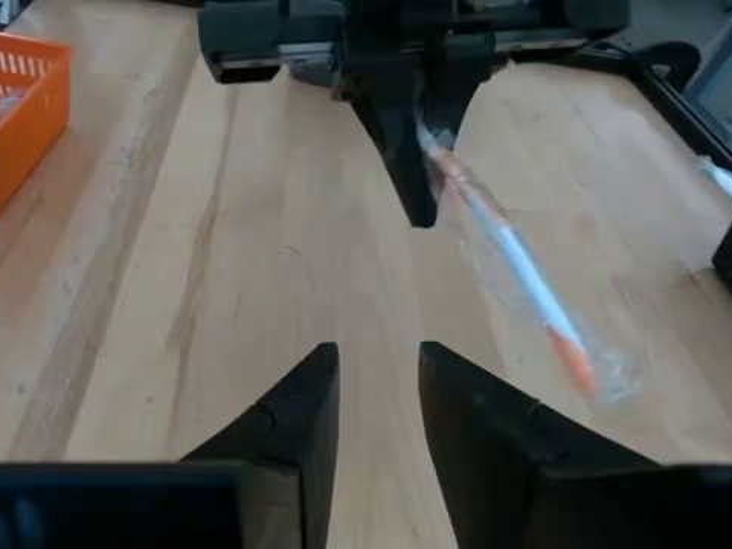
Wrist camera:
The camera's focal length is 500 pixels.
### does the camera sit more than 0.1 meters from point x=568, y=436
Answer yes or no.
no

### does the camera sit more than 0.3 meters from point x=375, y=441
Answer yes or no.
no

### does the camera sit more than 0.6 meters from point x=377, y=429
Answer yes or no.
no

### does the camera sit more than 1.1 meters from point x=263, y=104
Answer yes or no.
no

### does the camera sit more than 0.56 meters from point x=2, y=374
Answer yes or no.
no

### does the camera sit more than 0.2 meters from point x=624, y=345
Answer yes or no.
yes

